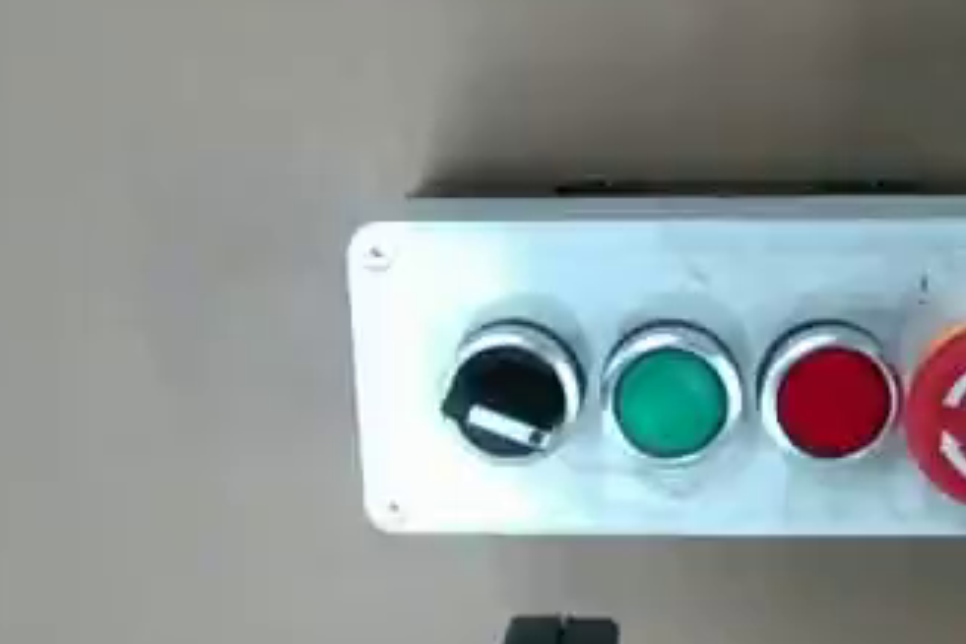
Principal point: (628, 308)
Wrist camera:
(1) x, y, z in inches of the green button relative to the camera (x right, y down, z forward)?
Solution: (0.4, 0.7, 9.3)
